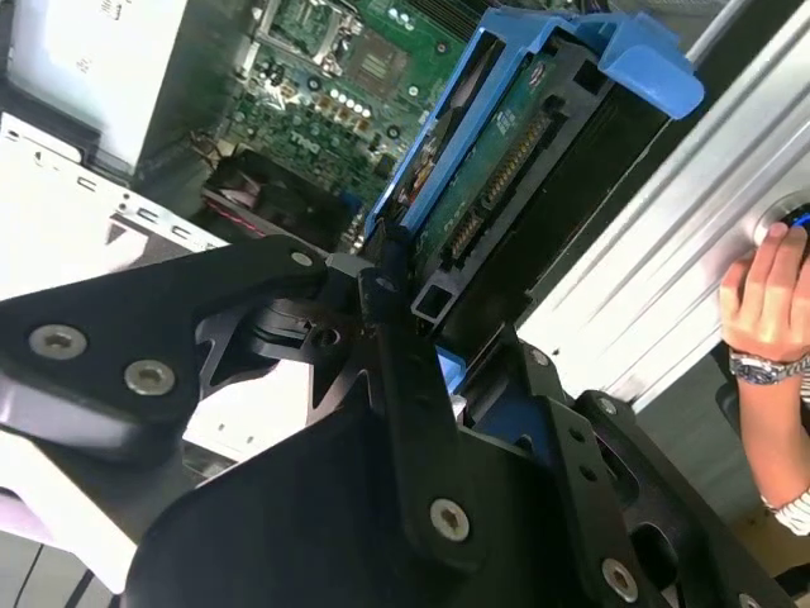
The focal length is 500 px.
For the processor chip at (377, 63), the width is 0.04 meters.
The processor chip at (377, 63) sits 0.39 meters from the camera.
